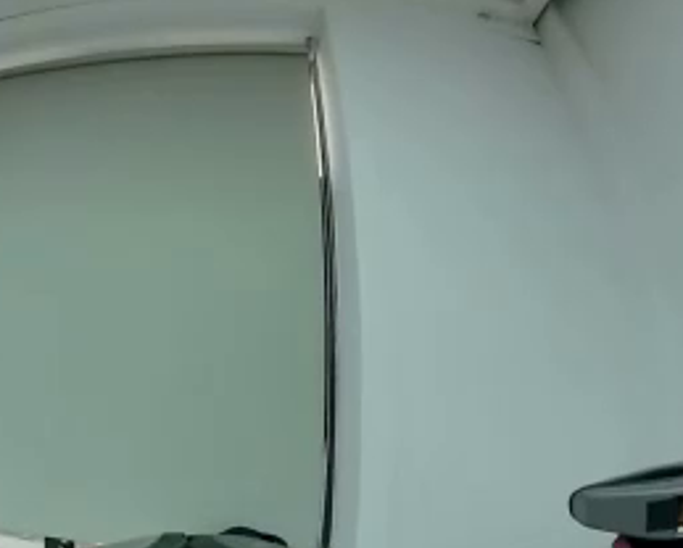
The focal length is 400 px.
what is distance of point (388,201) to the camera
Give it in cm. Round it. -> Its depth is about 128 cm.
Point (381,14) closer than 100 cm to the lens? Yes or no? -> no
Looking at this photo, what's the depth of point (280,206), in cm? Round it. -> Depth: 140 cm.
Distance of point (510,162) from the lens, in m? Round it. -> Maybe 1.47 m.
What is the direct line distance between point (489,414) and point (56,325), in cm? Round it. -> 137 cm
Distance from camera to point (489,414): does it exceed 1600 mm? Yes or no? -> no
